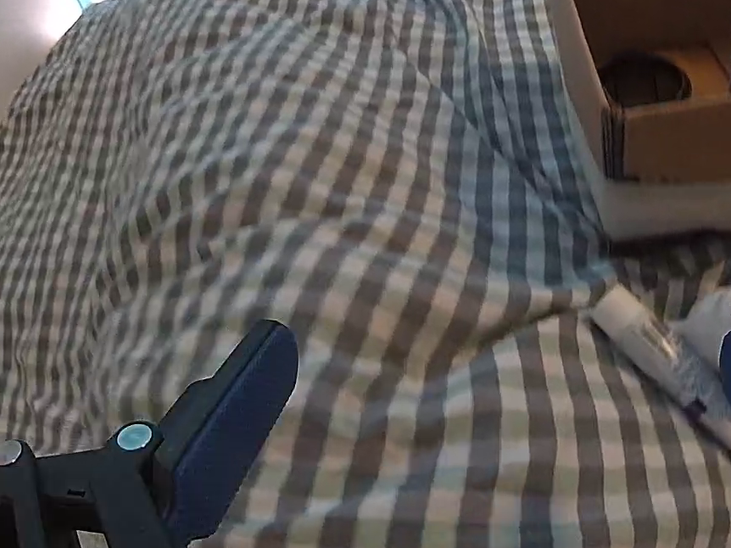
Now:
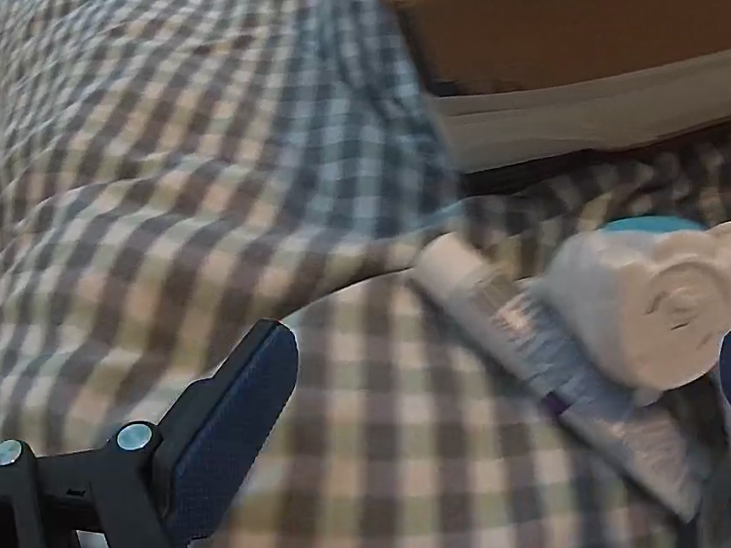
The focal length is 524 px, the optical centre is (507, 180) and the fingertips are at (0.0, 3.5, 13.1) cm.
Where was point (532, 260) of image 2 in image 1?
[663, 308]
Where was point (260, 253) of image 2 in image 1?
[477, 291]
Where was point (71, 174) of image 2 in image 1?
[277, 206]
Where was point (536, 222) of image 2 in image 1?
[665, 281]
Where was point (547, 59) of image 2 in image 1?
[700, 165]
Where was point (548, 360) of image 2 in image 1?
[692, 378]
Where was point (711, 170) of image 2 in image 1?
out of view
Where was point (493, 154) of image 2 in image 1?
[644, 227]
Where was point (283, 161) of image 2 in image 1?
[462, 216]
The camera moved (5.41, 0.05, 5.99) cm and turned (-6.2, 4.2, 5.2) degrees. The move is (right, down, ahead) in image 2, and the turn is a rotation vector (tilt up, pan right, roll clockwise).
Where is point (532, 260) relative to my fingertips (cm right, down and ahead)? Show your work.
Same point in image 1: (663, 308)
Lens distortion: too large to triangulate
Depth by eye ≈ 19.7 cm
Right of the camera = (x - centre x) * depth / focal length = (532 - 507) * 19.7 / 524 = 0.9 cm
Down from the camera = (y - centre y) * depth / focal length = (260 - 180) * 19.7 / 524 = 3.0 cm
Offset = (right, down, depth) - fingertips = (0.9, 3.0, 19.7) - (0.0, 3.5, 13.1) = (0.9, -0.5, 6.6) cm
Between the fingers? no
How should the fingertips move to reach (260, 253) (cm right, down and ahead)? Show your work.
Same point in image 1: (477, 291)
Lens distortion: too large to triangulate
Depth by eye ≈ 15.7 cm
Right of the camera ≈ -8.1 cm
Down from the camera ≈ 2.4 cm
Offset = (right, down, depth) - fingertips = (-8.1, 2.4, 15.7) - (0.0, 3.5, 13.1) = (-8.1, -1.1, 2.6) cm
Between the fingers? no
